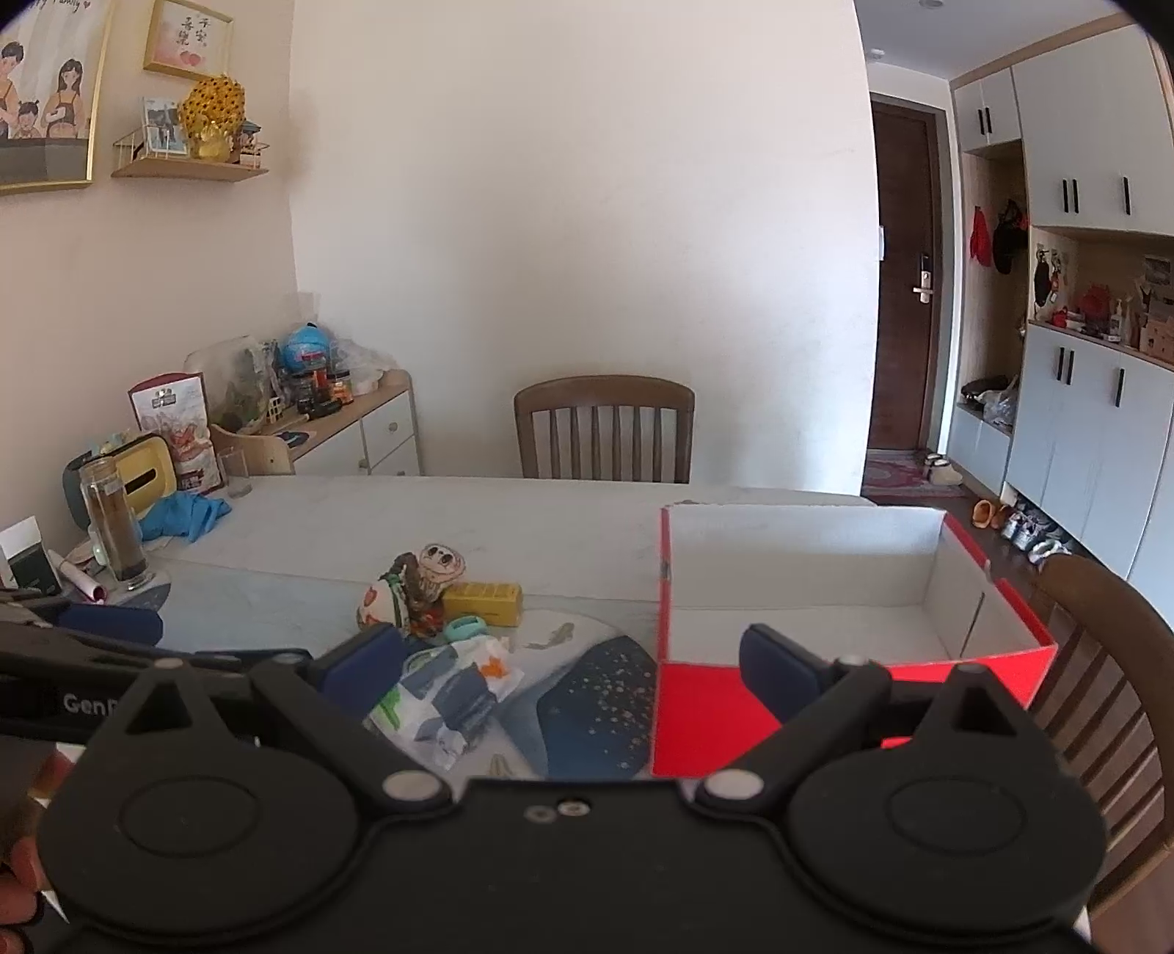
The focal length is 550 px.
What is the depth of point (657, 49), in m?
1.044
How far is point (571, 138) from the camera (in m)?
1.180
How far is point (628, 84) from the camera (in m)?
1.098
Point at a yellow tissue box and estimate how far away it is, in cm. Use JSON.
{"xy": [491, 601], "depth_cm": 50.2}
